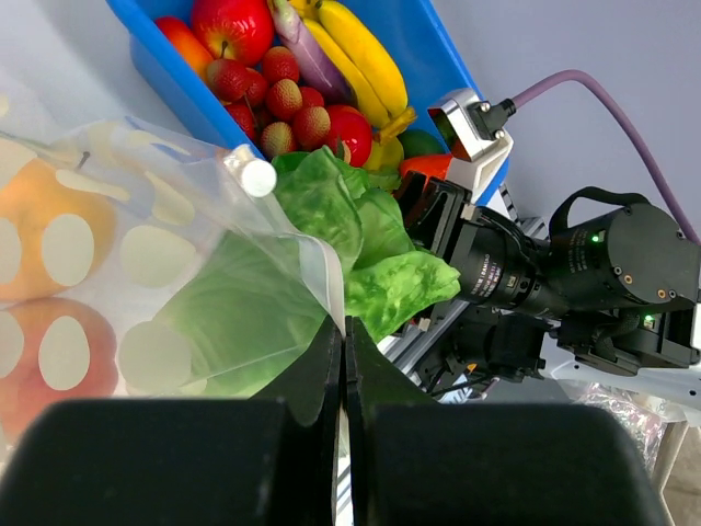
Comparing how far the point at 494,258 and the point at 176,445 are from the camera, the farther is the point at 494,258.
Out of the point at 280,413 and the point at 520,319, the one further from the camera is the point at 520,319.
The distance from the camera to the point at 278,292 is 0.18 metres.
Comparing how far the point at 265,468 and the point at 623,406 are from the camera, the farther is the point at 623,406.
